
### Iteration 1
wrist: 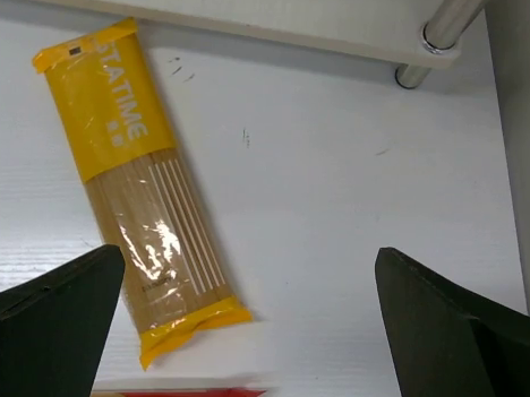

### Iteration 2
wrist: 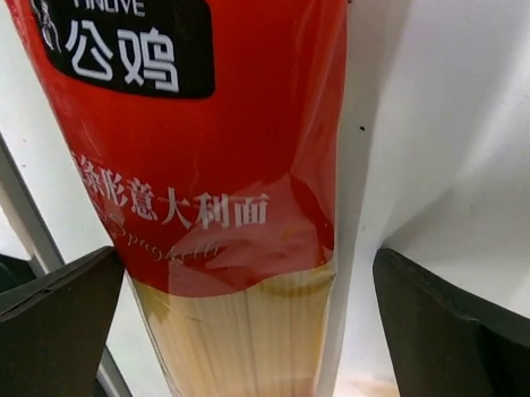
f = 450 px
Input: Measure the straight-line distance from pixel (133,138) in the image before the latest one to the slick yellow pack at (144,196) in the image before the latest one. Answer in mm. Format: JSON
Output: {"value_mm": 48}
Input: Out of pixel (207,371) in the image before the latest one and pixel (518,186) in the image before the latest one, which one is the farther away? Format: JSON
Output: {"value": "pixel (518,186) in the image before the latest one"}
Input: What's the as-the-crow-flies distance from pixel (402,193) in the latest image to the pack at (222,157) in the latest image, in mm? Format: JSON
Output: {"value_mm": 59}
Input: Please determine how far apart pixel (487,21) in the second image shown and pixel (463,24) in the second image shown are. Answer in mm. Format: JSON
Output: {"value_mm": 5}
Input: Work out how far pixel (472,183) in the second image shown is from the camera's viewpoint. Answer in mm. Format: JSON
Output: {"value_mm": 118}
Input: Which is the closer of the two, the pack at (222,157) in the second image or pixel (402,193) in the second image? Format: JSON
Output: {"value": "pack at (222,157) in the second image"}
